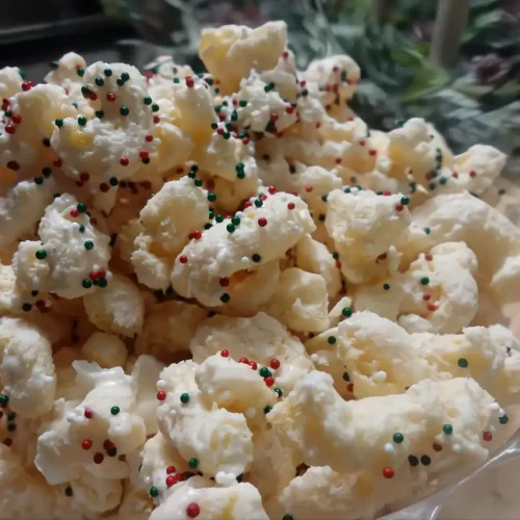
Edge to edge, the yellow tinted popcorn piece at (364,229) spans 16 millimeters.
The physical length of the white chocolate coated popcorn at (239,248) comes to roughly 31 millimeters.
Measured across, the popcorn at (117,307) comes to 13 millimeters.
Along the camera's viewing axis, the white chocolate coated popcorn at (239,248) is 194 millimeters out.
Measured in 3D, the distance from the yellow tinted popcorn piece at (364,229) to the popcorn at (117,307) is 53 millimeters.
